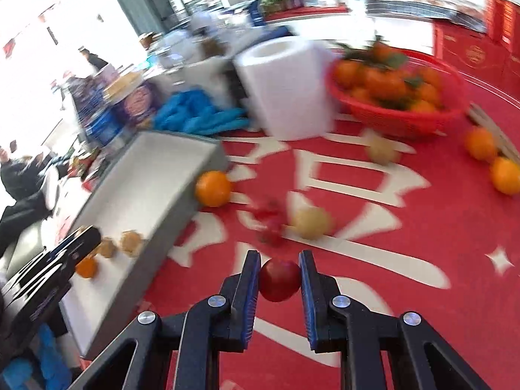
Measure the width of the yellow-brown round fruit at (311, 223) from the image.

~2.9 cm.

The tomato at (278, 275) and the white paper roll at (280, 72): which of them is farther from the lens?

The white paper roll.

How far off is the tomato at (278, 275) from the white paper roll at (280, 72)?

~17.4 cm.

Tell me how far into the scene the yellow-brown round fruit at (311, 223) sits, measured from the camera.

~16.7 cm.

